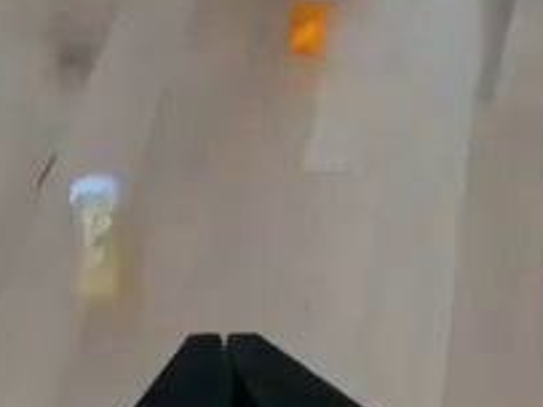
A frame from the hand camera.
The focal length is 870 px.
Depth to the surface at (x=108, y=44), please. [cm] about 56.2 cm
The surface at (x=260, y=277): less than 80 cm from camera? yep
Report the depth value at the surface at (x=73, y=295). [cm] about 45.3 cm
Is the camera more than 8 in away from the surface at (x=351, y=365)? yep
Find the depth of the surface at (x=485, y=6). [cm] about 60.5 cm
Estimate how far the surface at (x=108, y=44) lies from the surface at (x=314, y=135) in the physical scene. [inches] about 5.9 in
